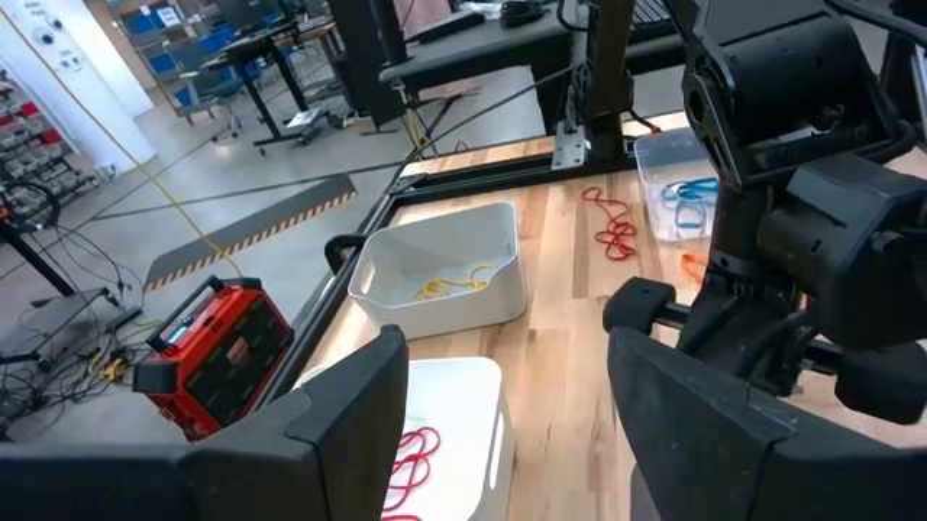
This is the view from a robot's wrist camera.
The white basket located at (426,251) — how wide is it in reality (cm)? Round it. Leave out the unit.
20
